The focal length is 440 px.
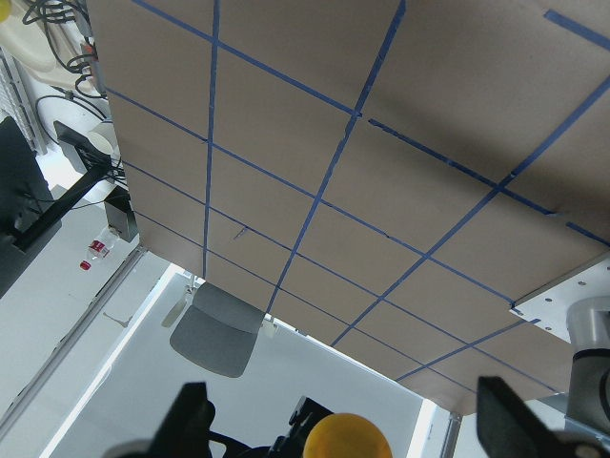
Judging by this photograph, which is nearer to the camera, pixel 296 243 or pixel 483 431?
pixel 483 431

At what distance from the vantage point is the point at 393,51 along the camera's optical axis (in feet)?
1.84

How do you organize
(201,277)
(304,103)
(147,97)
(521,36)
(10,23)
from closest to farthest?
(521,36), (304,103), (147,97), (10,23), (201,277)

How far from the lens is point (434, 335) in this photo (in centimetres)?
110.0

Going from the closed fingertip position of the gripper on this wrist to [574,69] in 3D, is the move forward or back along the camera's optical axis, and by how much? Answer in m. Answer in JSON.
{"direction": "forward", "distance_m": 0.323}

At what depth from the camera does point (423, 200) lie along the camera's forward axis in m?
0.75

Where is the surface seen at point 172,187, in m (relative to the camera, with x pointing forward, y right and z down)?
(1.087, -0.331, -0.102)

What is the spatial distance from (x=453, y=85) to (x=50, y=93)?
1019 mm

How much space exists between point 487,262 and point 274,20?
1.776ft

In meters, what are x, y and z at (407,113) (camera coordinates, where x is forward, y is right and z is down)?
(0.623, 0.141, -0.163)

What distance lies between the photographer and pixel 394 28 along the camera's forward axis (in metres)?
0.54

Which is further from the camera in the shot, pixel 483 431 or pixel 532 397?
pixel 532 397

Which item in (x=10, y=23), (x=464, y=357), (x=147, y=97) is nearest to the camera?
(x=147, y=97)

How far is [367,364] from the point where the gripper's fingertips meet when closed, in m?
1.36

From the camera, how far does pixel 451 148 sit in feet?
2.09

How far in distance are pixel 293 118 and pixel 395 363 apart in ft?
2.95

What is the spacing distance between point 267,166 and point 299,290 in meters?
0.47

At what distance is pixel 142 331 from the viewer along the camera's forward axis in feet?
7.33

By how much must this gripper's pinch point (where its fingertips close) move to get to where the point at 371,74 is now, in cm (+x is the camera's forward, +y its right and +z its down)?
(43.9, 7.5, -26.6)

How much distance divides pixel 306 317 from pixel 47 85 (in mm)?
940

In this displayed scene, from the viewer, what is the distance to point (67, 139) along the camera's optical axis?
124.9 centimetres

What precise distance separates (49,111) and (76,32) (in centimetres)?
38.6

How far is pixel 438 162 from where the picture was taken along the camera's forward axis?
26.31 inches

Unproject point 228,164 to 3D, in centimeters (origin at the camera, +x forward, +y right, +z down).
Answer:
(90.7, -16.1, -13.2)

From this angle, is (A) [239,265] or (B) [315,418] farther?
(A) [239,265]

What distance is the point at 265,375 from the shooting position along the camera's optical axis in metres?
2.21

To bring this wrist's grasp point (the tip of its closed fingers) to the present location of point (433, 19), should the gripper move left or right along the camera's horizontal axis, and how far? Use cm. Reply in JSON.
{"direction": "right", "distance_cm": 13.3}
